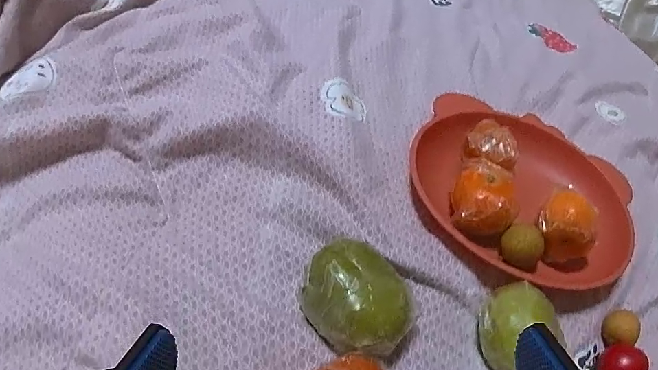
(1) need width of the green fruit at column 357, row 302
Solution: 2.1 inches
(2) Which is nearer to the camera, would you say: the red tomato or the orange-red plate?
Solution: the red tomato
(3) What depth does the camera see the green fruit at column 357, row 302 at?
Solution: 6.7 inches
